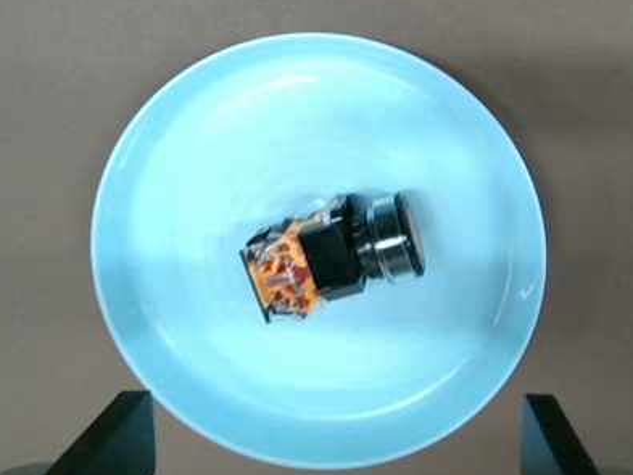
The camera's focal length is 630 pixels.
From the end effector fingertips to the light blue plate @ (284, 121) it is 5 in.
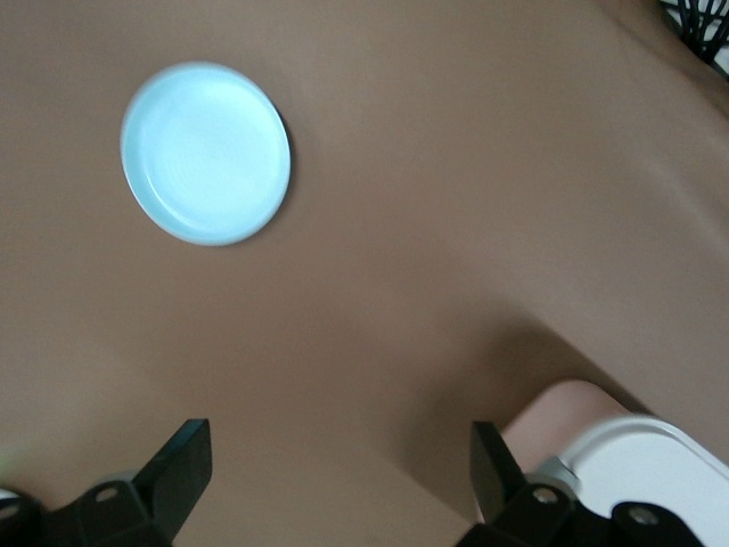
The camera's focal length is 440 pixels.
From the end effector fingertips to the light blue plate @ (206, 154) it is 16 in.
